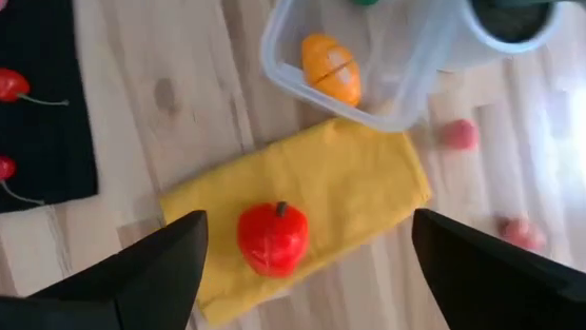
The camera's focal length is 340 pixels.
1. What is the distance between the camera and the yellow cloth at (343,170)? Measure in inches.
About 12.4 in.
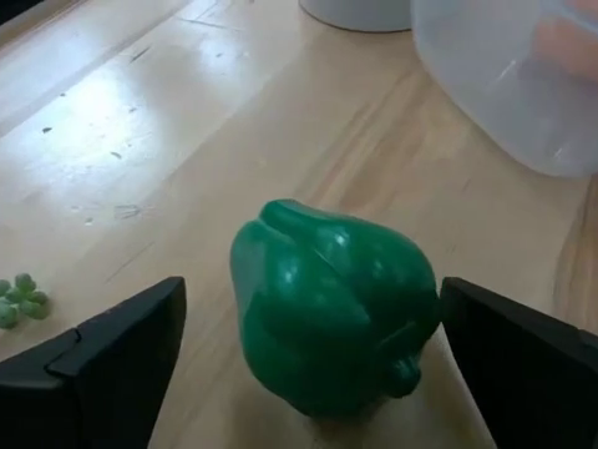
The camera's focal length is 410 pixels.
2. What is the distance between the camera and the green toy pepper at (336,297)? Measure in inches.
About 3.2 in.
